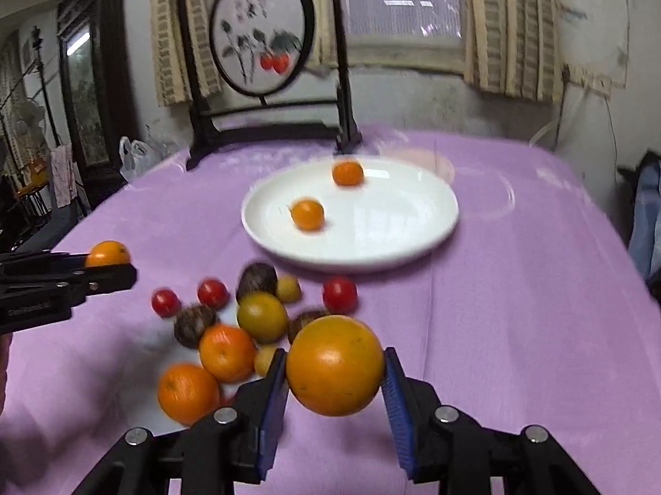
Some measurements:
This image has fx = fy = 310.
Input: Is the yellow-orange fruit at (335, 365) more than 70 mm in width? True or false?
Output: False
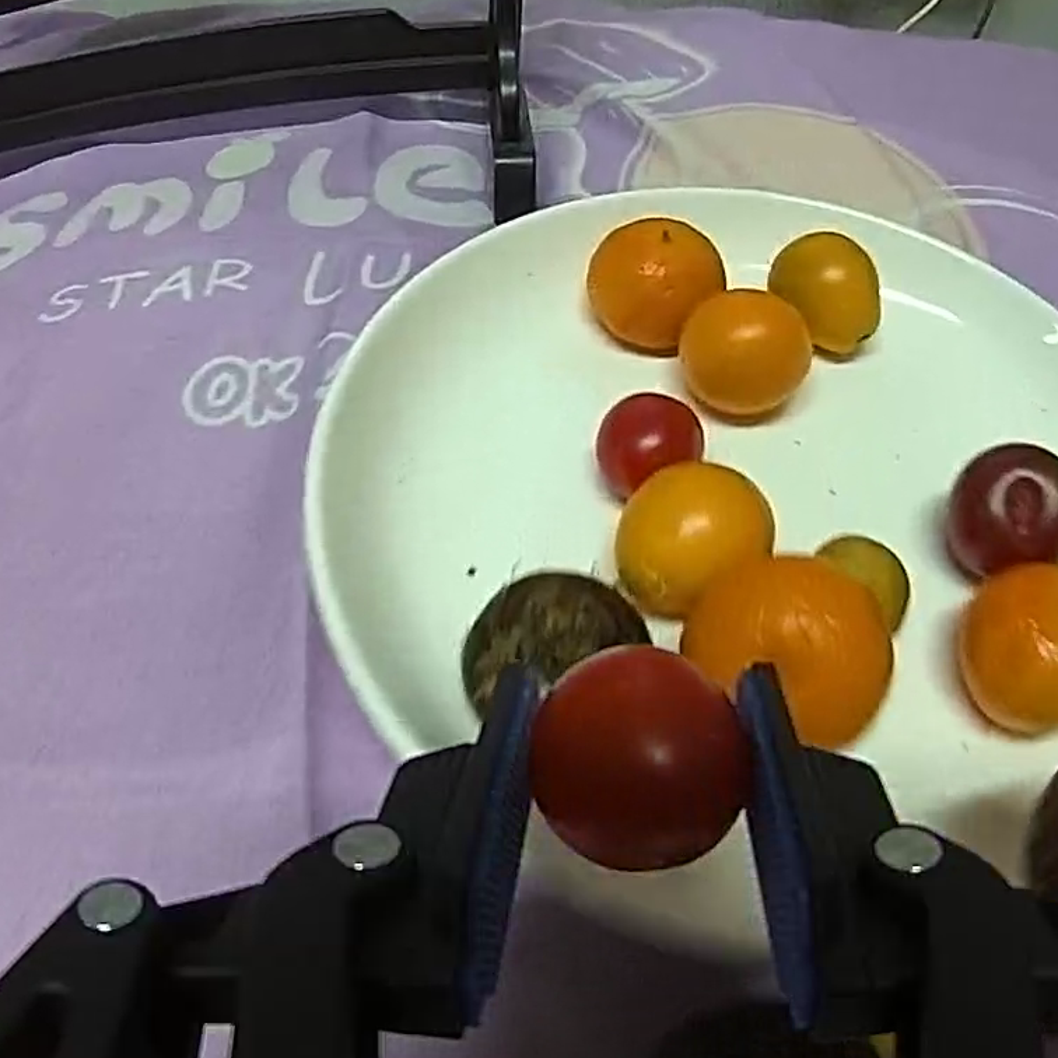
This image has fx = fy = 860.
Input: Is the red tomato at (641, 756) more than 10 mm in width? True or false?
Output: True
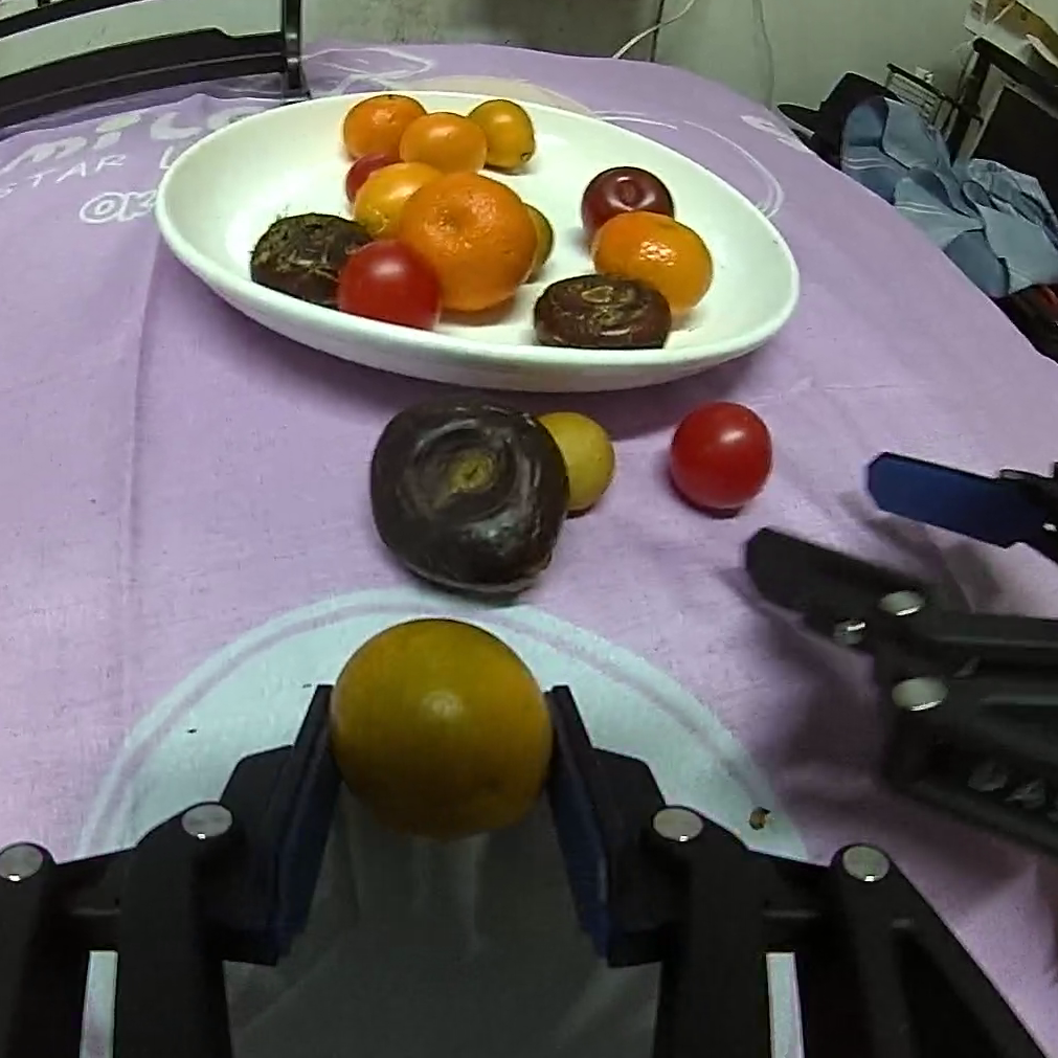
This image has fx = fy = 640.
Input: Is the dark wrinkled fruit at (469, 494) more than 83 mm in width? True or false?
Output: False
